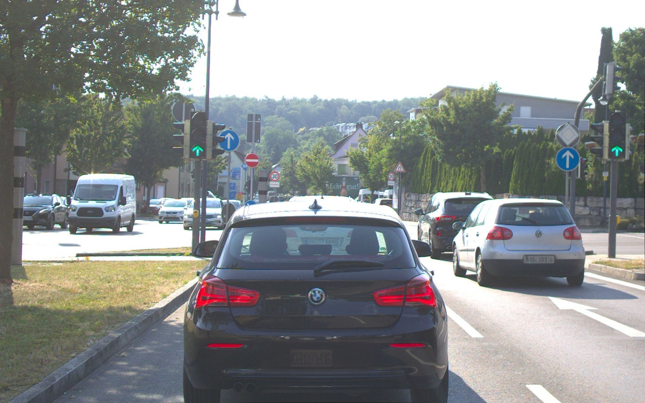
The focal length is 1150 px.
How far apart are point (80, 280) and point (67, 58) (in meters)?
4.83

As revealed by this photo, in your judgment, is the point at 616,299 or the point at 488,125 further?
the point at 488,125

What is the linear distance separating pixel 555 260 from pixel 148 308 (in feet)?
23.6

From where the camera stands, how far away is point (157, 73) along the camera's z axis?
16280 mm

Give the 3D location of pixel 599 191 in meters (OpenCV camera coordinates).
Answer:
(13.39, -0.28, 55.25)

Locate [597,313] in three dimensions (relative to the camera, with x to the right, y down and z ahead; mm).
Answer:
(3519, 1464, 14594)

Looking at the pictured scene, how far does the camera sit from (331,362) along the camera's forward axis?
695 cm

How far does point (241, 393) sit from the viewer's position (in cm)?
695

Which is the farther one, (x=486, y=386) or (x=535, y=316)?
(x=535, y=316)

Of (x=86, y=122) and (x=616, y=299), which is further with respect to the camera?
(x=86, y=122)

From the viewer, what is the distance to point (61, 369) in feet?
29.3

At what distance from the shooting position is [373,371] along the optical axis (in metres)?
6.85

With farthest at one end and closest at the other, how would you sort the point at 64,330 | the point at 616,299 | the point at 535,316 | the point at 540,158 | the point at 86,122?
the point at 86,122 → the point at 540,158 → the point at 616,299 → the point at 535,316 → the point at 64,330

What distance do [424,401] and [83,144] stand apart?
231ft

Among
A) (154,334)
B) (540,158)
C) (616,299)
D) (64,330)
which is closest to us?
(64,330)

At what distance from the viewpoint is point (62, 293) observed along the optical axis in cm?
1567

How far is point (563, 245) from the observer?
60.0 feet

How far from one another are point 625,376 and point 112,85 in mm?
9747

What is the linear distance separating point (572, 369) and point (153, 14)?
9.72 m

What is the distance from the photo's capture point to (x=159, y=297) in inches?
597

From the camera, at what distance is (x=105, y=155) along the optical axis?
7519 centimetres

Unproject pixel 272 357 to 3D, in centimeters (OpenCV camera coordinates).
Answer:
(-29, 95, 687)

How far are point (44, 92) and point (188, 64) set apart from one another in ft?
7.93
